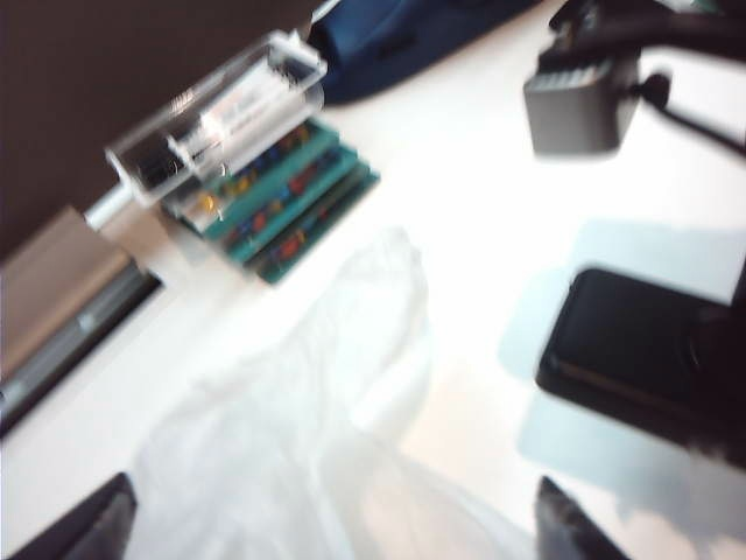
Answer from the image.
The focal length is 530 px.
**Question:** Is the TCP nearer the bag located at x=338, y=467 or the power bank located at x=635, y=350?
1) the bag
2) the power bank
**Answer:** 2

